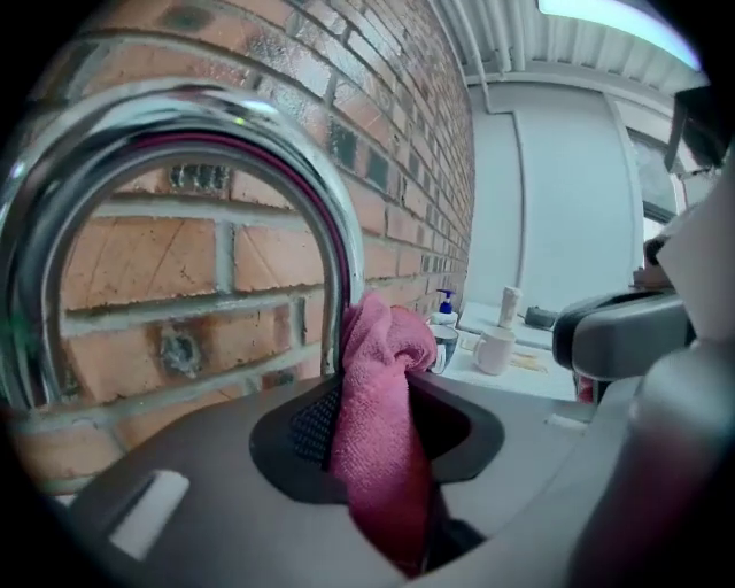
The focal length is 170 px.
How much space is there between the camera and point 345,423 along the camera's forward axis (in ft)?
0.229

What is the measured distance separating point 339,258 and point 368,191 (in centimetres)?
15.2

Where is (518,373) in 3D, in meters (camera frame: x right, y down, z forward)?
(0.374, 0.208, 0.330)

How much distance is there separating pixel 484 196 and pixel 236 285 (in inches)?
57.42

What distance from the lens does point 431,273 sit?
0.464 meters

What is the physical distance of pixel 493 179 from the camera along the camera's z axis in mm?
961

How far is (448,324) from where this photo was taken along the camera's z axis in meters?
0.387

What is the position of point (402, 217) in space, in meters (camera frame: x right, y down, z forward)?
(0.056, -0.123, 0.275)

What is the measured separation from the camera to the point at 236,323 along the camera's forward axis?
109mm

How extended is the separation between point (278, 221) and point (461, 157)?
2.800 feet

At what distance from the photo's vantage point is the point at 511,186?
0.899m

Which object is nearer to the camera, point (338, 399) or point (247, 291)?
point (338, 399)

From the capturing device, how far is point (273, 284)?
13.0 cm

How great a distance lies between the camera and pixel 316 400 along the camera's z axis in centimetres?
6.4

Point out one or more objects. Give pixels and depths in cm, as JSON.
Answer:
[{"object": "cloth", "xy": [380, 426], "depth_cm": 6.6}]

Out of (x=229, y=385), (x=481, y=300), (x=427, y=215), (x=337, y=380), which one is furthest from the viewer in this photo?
(x=481, y=300)

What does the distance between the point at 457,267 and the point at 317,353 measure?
83.6 cm

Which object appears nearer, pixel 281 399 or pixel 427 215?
pixel 281 399
